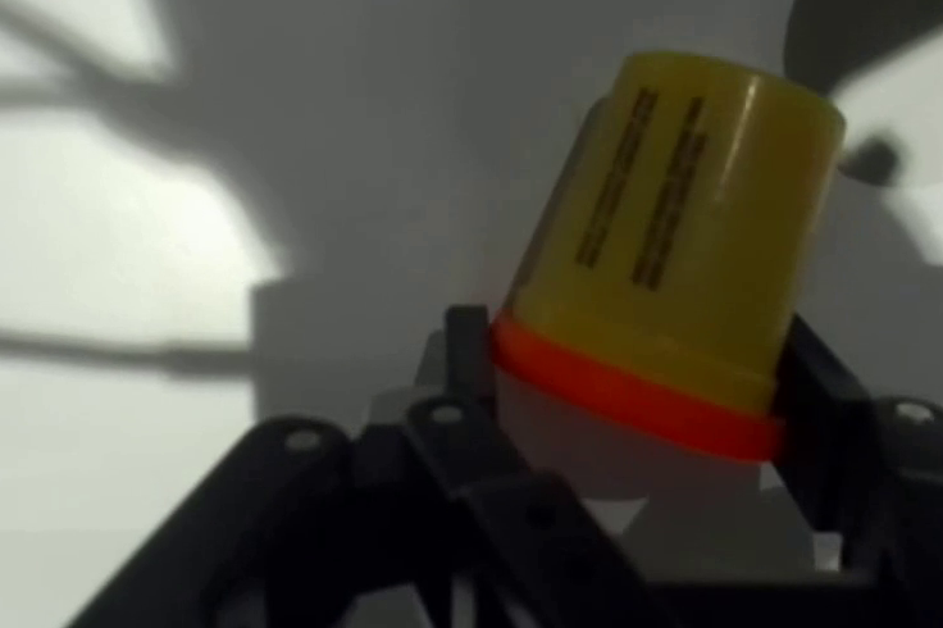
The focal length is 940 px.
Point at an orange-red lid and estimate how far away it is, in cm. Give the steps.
Pixel: (679, 418)
Edges: (492, 341), (777, 452)
Apparent span = √((777 − 492)² + (452 − 341)²) = 306 px
Physical span ≈ 4.6 cm
Distance = focal length × physical span ÷ apparent span = 940 × 4.6 ÷ 306 = 14.1 cm
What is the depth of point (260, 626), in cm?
9.7
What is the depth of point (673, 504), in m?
0.197
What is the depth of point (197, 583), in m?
0.092
